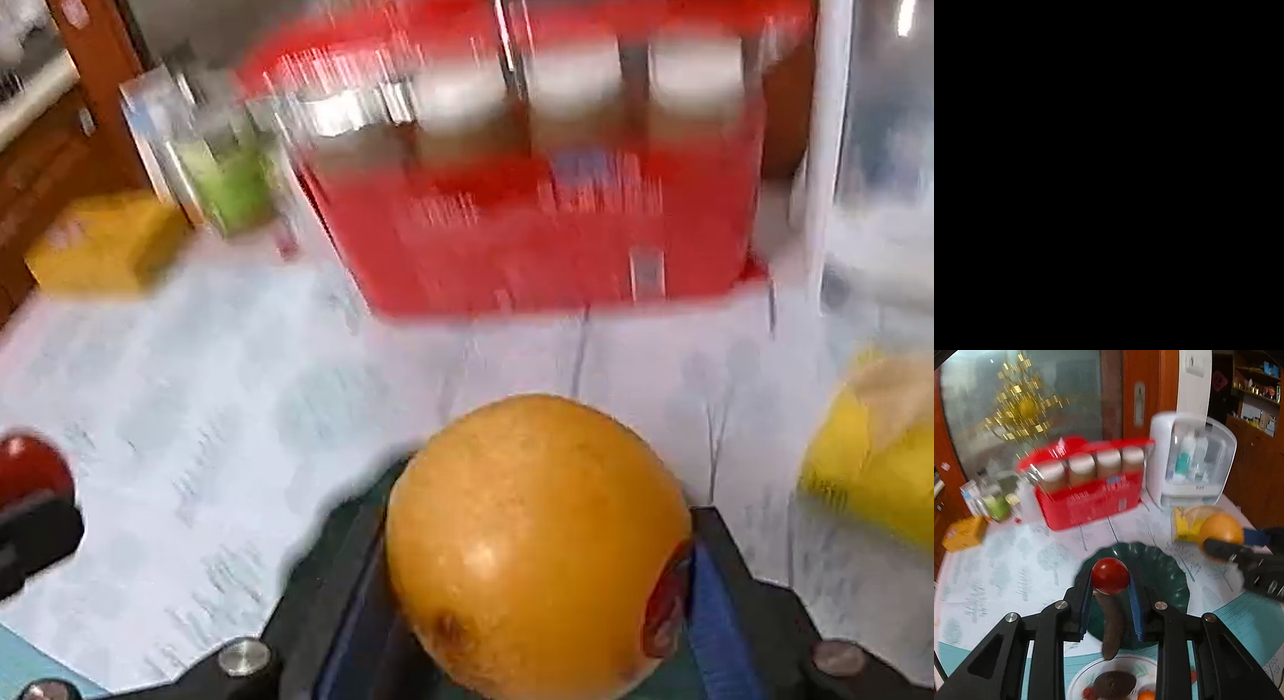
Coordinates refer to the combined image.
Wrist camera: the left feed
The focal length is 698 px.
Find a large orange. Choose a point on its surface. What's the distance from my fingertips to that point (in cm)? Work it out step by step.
Where the fingertips would meet: at (544, 534), depth ≈ 12.9 cm
Large orange: at (538, 566), depth ≈ 9.5 cm
Ahead = object depth - fingertip depth = 9.5 - 12.9 = -3.4 cm
Right of the fingertips ≈ -0.1 cm
Down from the fingertips ≈ -0.5 cm
Distance = √(ahead² + right² + down²) = √((-3.4)² + (-0.1)² + (-0.5)²) = 3.4 cm
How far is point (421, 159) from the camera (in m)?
0.398
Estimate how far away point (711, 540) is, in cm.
10.6
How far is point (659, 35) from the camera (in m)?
0.351
